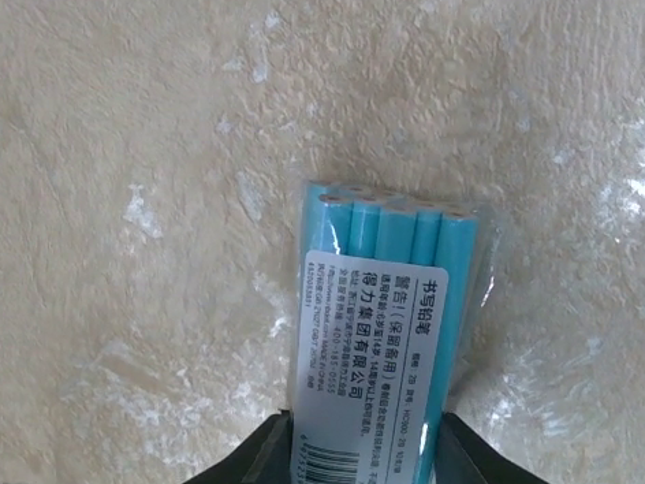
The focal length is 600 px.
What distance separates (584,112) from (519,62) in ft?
0.058

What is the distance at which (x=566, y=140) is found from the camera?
0.419ft

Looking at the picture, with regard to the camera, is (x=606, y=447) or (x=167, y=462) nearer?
(x=606, y=447)

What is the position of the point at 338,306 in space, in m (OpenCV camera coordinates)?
(0.003, 0.013, 0.122)

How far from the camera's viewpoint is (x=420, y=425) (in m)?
0.127

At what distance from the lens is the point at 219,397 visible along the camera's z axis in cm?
15.9

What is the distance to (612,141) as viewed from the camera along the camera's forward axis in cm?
12.6

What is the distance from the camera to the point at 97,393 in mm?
164

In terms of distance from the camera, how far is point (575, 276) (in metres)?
0.135

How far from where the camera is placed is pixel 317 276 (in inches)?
4.78

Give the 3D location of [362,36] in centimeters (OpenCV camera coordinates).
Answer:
(0.9, -4.4, 12.9)

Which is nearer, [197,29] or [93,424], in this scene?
[197,29]

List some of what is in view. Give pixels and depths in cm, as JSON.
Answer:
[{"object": "pack", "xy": [386, 302], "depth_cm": 12.0}]

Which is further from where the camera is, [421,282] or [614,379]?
[614,379]

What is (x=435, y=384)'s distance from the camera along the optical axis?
0.125 metres

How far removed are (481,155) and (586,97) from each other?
25 millimetres

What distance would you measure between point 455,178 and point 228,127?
5.3 cm

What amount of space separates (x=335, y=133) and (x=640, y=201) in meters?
0.070
